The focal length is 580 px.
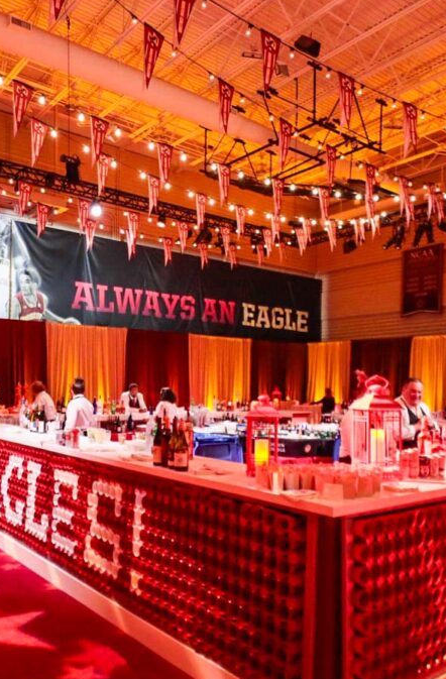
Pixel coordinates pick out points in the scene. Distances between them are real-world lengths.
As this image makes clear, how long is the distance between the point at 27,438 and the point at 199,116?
7292mm

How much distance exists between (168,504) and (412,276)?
13.5m

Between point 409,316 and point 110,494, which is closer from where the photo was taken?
point 110,494

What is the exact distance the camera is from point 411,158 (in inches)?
478

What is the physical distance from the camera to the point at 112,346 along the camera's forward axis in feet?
46.1

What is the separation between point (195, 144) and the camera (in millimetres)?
13926

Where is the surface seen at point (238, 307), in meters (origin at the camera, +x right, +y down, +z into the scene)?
(0.43, -0.86, 16.22)

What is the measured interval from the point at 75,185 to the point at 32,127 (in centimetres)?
340

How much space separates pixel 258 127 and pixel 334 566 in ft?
32.2

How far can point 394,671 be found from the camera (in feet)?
7.77

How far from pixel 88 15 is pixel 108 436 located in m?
7.76

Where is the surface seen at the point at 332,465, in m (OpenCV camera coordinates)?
(0.53, 0.62, 2.81)

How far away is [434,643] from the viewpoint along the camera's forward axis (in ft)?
8.39

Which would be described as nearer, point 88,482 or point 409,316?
point 88,482

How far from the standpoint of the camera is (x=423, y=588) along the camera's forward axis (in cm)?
253

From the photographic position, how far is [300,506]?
2.29m

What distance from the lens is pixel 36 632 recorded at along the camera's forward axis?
3212mm

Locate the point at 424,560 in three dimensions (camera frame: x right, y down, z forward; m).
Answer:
(0.90, 0.99, 2.55)

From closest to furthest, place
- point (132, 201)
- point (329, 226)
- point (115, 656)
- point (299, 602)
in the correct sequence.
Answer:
point (299, 602), point (115, 656), point (329, 226), point (132, 201)

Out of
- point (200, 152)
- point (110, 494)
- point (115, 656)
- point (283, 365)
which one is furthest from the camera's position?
point (283, 365)

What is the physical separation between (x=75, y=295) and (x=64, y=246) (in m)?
1.07

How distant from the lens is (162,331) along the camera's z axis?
584 inches

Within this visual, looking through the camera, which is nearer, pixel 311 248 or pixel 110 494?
pixel 110 494
